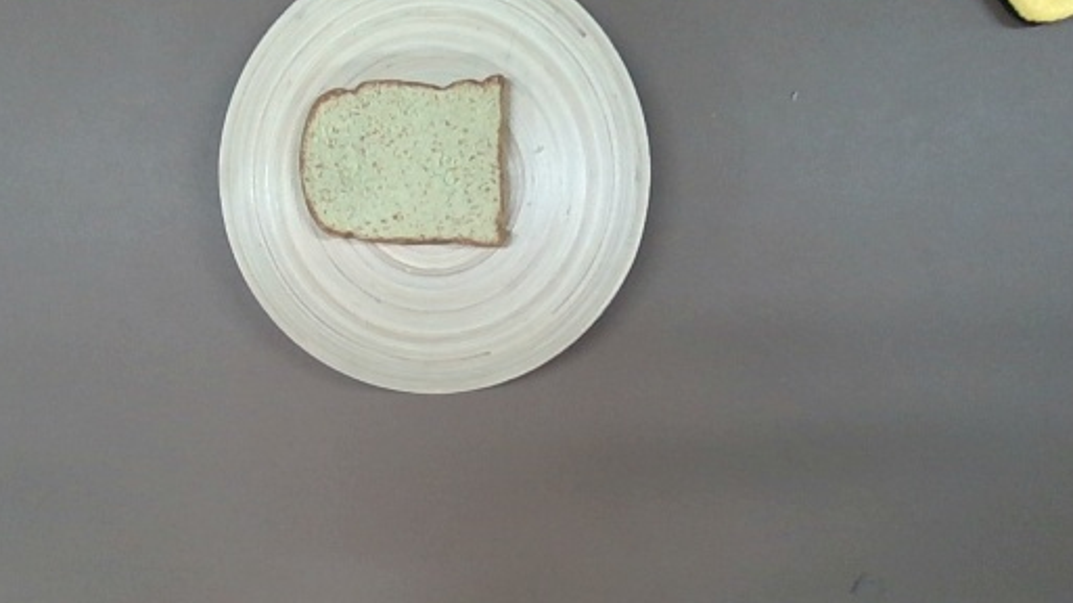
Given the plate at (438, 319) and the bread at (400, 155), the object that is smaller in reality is the bread.
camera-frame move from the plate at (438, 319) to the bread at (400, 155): 1 inch to the left, 4 inches up and 1 inch back
